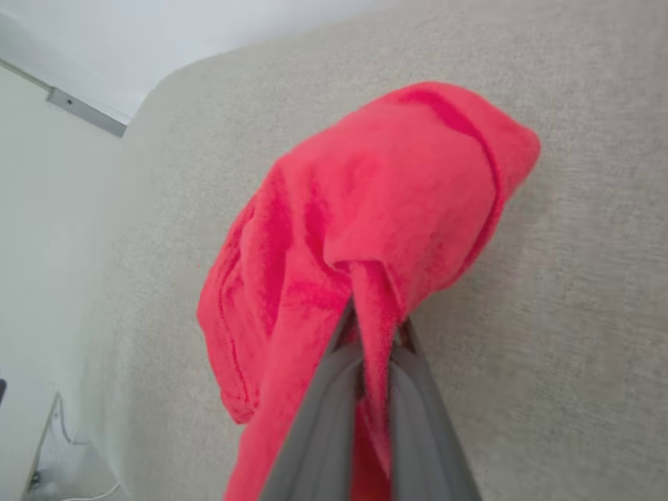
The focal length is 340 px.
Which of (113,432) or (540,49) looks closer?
(540,49)

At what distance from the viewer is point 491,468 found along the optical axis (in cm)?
13.0

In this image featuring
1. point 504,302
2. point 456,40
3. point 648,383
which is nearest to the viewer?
point 648,383

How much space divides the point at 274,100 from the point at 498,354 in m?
0.286

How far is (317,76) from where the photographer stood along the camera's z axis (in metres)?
0.294

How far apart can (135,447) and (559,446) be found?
337mm

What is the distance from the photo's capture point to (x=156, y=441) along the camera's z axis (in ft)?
0.958

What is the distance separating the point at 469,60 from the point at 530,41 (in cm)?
3.5

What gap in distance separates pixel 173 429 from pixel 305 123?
260 mm

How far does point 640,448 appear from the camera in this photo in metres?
0.103

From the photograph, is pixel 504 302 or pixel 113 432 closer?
pixel 504 302

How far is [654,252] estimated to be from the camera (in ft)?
0.379

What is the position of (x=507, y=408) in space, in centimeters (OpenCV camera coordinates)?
(7.0, 6.5, 13.2)

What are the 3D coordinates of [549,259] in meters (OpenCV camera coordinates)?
(0.092, 0.004, 0.137)

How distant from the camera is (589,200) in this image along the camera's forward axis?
0.134 m

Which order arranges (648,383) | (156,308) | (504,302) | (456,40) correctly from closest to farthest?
1. (648,383)
2. (504,302)
3. (456,40)
4. (156,308)

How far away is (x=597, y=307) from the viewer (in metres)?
0.122

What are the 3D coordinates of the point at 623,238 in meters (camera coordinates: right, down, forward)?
(0.115, -0.005, 0.123)

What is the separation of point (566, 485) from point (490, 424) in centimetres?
3.2

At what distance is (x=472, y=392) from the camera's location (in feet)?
0.464

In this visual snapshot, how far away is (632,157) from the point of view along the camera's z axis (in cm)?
12.9

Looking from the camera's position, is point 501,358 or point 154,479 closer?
point 501,358

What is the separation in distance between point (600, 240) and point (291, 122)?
0.788ft
